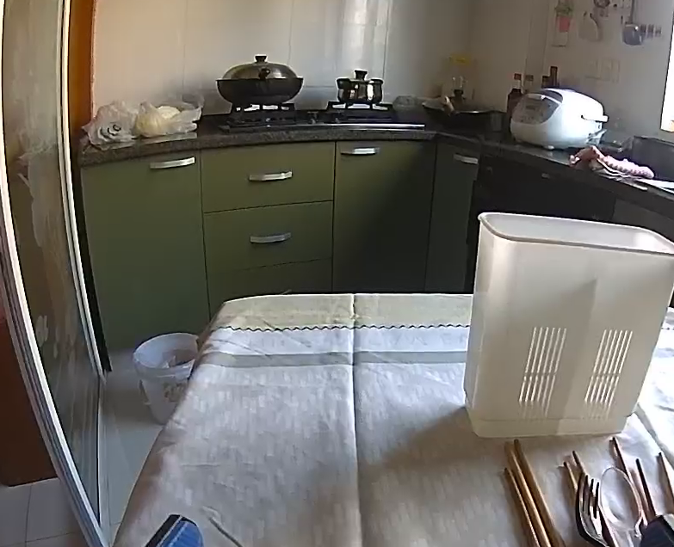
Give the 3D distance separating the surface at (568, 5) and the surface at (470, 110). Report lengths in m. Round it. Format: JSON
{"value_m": 0.7}
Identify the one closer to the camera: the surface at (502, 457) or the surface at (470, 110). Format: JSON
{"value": "surface at (502, 457)"}
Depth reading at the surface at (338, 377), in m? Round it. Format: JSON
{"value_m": 0.5}
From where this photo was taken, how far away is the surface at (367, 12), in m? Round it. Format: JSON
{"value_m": 2.2}
